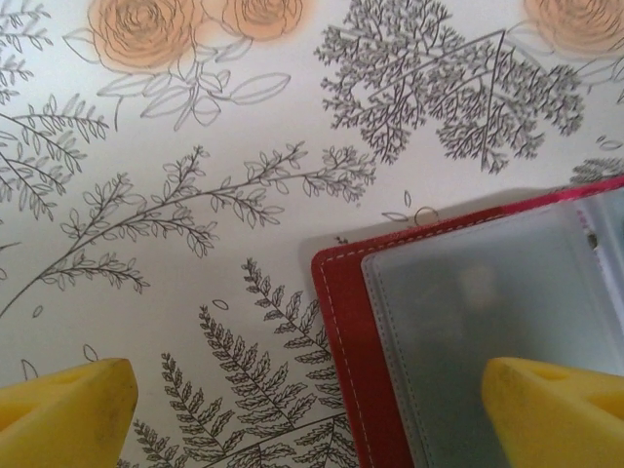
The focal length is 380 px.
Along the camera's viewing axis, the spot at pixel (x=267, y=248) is 12 centimetres out.
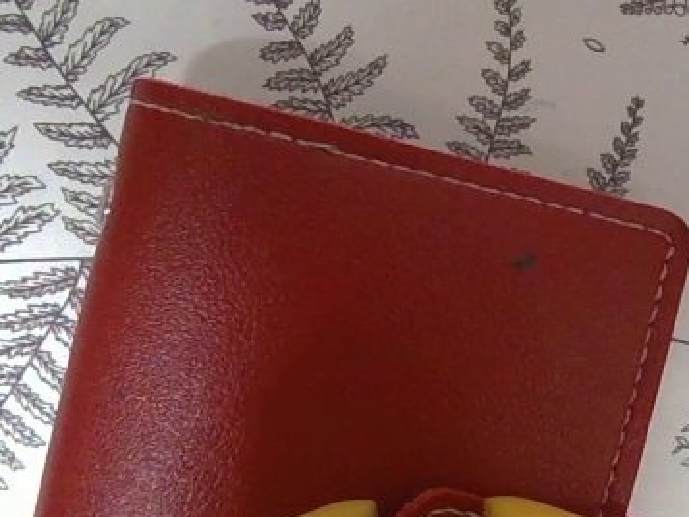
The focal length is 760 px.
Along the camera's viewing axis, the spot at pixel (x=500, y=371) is 9 centimetres out.
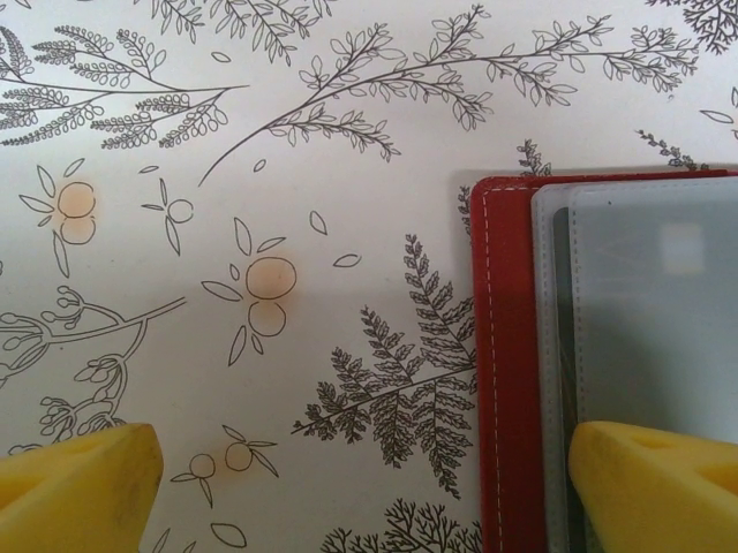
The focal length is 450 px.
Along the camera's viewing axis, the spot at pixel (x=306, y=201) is 11 centimetres out.
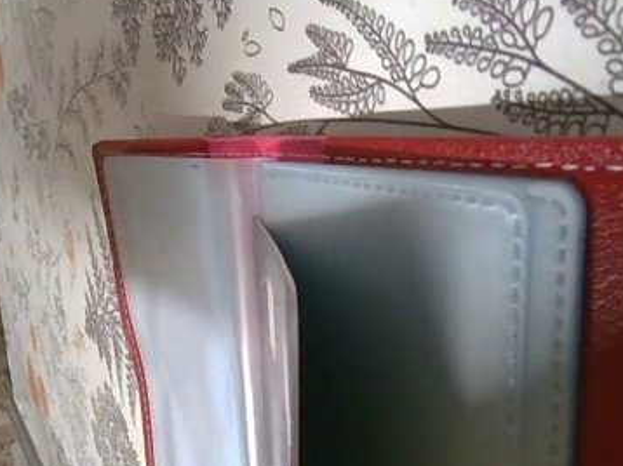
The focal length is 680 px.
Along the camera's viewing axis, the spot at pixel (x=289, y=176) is 11 centimetres out.
